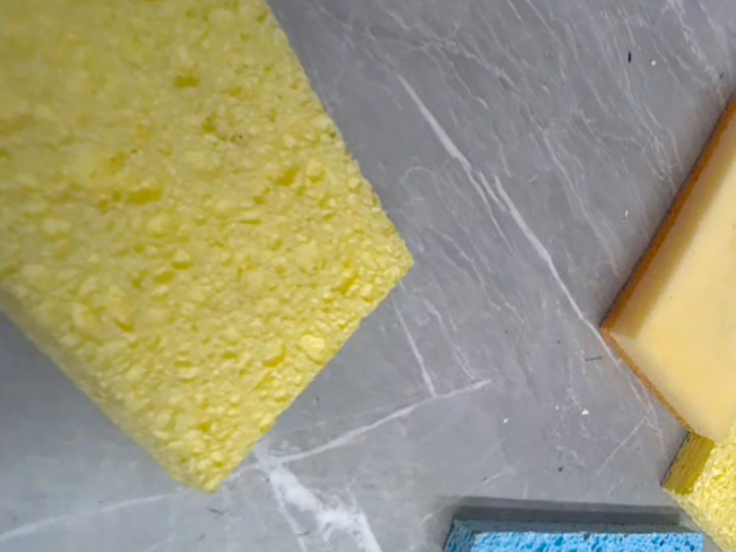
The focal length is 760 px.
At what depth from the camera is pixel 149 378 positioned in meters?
0.176

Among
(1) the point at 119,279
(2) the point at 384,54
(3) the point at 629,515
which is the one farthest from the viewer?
(3) the point at 629,515

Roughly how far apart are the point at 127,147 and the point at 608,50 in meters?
0.162

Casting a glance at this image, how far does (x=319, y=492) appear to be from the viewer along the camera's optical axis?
226 millimetres

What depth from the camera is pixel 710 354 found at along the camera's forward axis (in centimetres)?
26.8

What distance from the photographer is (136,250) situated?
0.173 meters

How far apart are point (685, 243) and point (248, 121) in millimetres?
156

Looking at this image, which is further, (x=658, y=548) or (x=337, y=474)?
(x=658, y=548)

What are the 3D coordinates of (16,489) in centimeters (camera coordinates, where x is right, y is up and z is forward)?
(-7.3, -4.5, 19.5)

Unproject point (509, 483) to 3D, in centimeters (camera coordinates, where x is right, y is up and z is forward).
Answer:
(4.7, -6.6, 25.5)

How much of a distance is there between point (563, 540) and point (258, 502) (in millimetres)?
102

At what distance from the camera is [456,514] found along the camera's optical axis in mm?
247

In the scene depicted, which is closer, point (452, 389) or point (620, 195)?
point (452, 389)

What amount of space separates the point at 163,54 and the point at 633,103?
0.162 m

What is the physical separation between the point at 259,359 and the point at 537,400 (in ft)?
0.352

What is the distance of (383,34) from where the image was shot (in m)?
0.225

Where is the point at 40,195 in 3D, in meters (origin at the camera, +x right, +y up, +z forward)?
(-0.054, 0.012, 0.163)

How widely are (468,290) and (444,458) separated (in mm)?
51

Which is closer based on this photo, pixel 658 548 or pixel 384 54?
pixel 384 54

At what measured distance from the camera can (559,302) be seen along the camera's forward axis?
259 millimetres

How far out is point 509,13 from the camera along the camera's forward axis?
0.791ft

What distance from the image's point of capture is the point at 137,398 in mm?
174

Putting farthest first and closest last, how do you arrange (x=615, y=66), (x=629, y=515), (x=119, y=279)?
(x=629, y=515)
(x=615, y=66)
(x=119, y=279)
